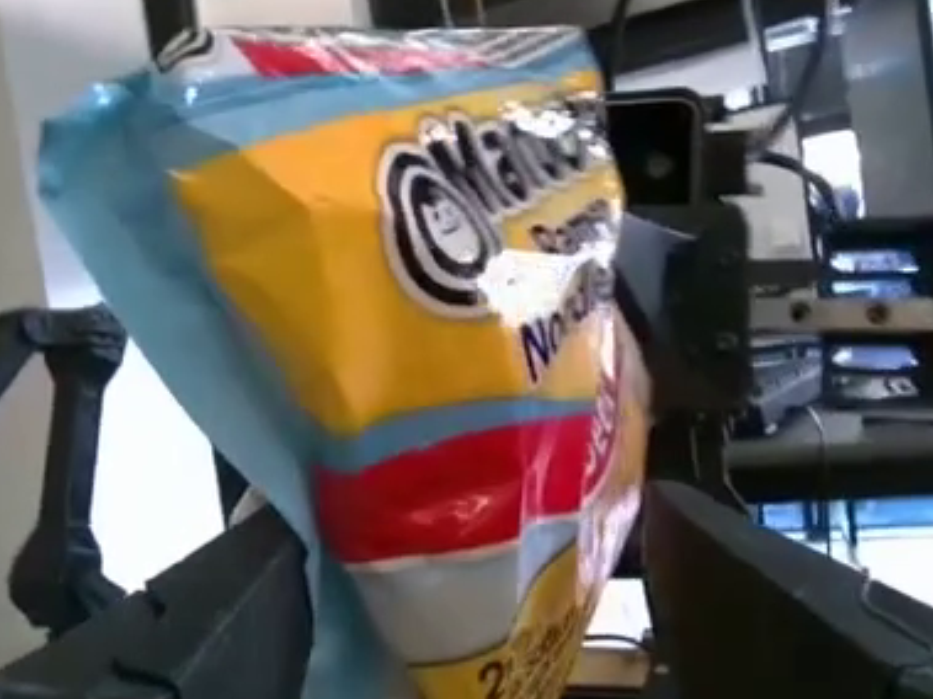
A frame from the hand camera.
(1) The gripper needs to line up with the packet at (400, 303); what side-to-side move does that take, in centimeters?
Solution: left: 1.2
